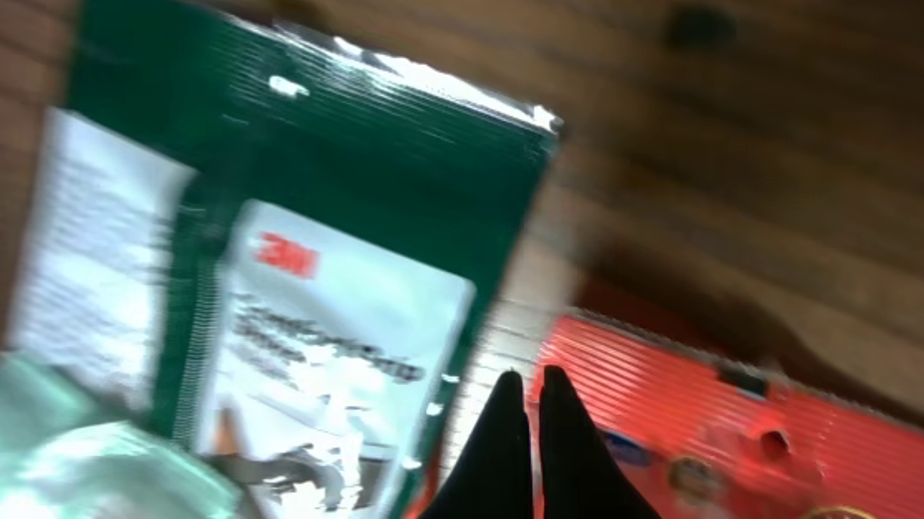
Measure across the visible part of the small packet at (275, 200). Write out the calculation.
Real size ≈ 12.0 cm
Edges: (194, 449), (329, 36)
Size in pixels = sqrt((329 - 194)^2 + (449 - 36)^2) = 435 px
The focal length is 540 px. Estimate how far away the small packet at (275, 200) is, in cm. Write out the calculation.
Depth = focal length * real size / size in pixels = 540 * 12.0 / 435 = 14.9 cm
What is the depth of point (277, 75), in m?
0.140
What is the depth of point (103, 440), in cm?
15.2
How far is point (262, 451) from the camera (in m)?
0.142
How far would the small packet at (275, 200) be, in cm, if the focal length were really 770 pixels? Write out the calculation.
Depth = focal length * real size / size in pixels = 770 * 12.0 / 435 = 21.2 cm
